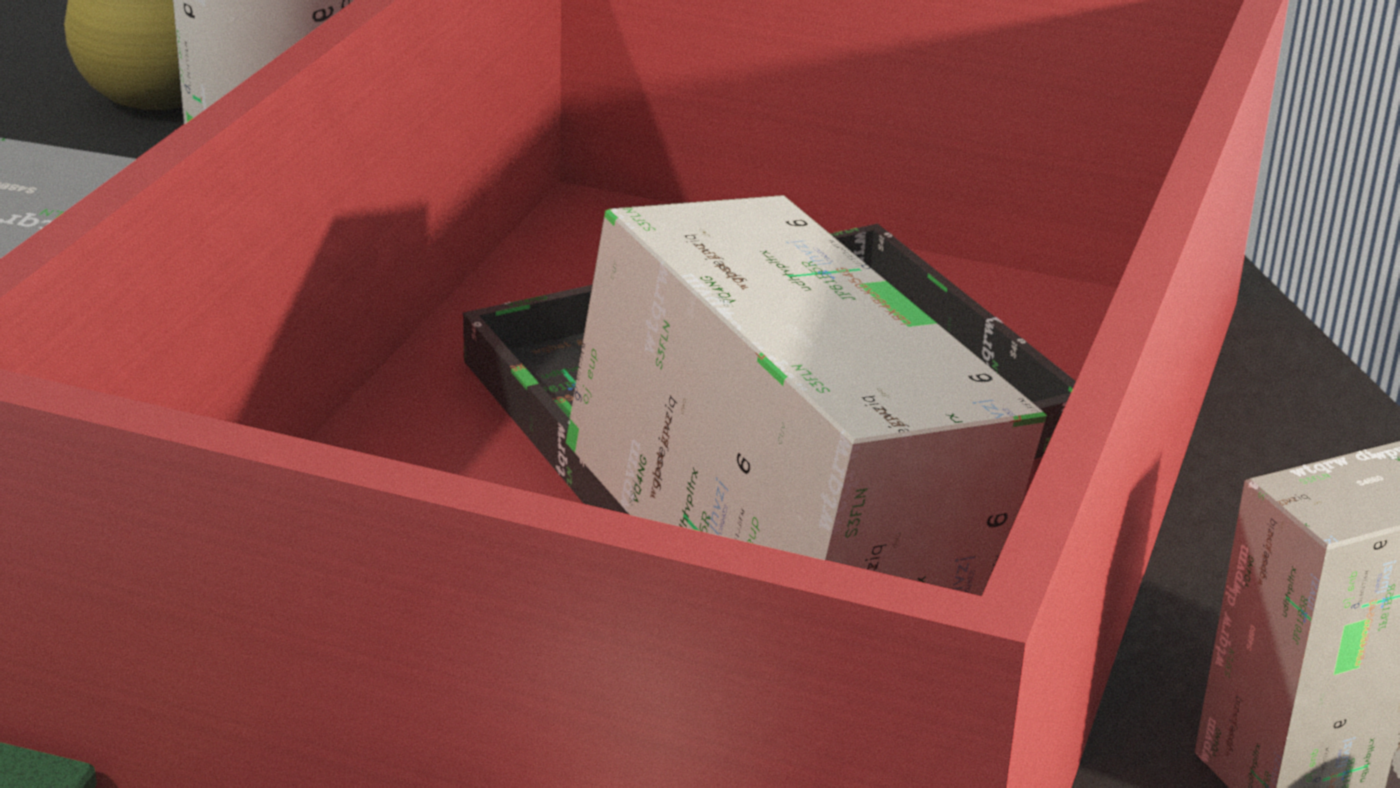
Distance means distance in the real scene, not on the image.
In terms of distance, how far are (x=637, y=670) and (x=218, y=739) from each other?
0.111m

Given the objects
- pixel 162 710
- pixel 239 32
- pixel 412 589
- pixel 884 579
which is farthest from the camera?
pixel 239 32

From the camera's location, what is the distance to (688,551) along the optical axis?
1.478 feet

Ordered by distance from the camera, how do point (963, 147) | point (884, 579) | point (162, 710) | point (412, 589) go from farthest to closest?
point (963, 147), point (162, 710), point (412, 589), point (884, 579)

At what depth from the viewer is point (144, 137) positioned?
88.5 centimetres

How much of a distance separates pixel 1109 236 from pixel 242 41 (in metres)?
0.298

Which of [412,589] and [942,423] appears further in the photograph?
[942,423]

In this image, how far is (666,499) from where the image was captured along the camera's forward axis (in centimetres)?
61.6

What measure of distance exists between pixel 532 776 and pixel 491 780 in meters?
0.010

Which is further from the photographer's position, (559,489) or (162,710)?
(559,489)

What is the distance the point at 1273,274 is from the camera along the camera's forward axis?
1.474 meters

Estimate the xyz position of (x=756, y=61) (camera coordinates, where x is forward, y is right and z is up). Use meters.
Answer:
(0.805, 0.020, 0.116)

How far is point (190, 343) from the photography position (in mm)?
617

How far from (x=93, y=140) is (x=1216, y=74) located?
0.438 meters

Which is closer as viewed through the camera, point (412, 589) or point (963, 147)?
point (412, 589)

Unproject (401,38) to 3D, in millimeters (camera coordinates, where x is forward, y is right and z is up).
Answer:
(702, -91, 108)

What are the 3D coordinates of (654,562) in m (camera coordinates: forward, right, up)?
(0.450, -0.009, -0.033)

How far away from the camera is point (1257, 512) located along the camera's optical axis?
1.785 ft

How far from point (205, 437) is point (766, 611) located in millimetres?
125

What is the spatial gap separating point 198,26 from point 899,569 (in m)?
0.316

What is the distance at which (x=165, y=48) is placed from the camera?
2.855 feet

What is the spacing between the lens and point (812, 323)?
0.587 meters

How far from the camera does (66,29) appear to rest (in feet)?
2.907
